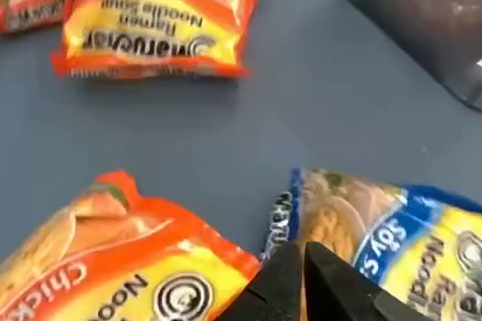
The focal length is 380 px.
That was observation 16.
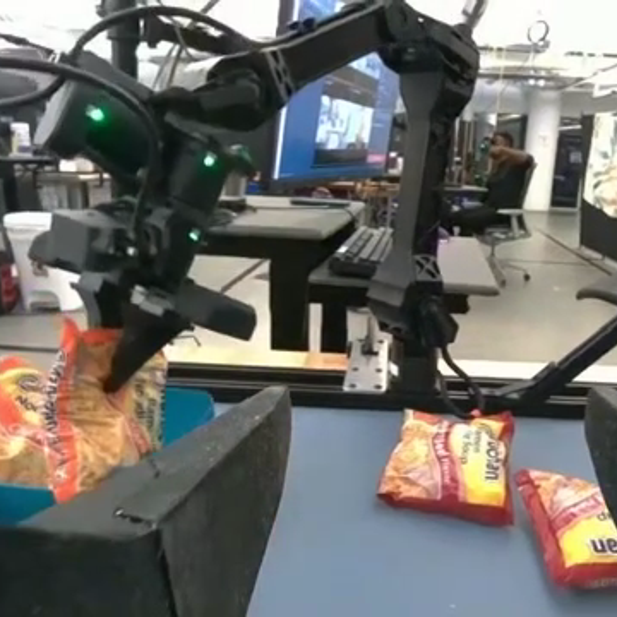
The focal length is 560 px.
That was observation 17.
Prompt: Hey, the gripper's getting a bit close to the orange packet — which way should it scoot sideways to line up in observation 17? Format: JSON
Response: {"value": "right"}

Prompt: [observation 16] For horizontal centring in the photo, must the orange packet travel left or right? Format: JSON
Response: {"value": "right"}

